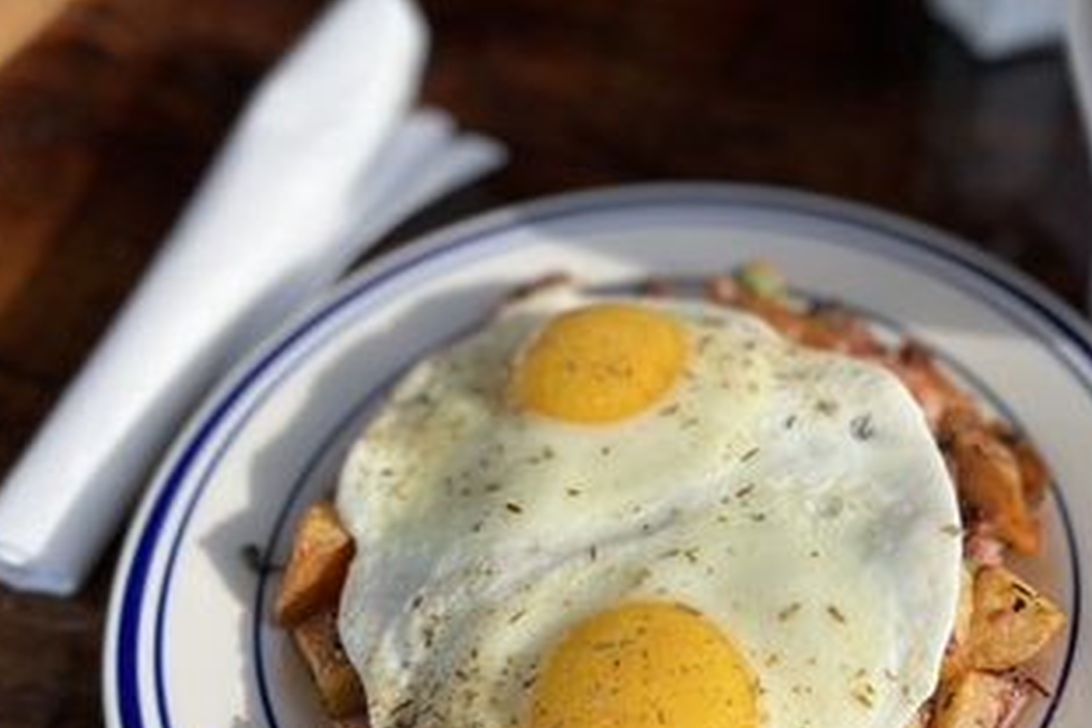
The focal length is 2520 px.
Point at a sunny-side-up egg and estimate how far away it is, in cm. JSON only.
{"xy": [638, 579], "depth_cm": 53.0}
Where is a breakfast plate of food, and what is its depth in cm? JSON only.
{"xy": [663, 649], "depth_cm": 51.0}
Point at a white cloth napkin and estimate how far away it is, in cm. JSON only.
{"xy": [232, 274], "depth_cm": 63.6}
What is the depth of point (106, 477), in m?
0.595
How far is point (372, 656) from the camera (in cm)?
53.4
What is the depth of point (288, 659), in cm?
55.4
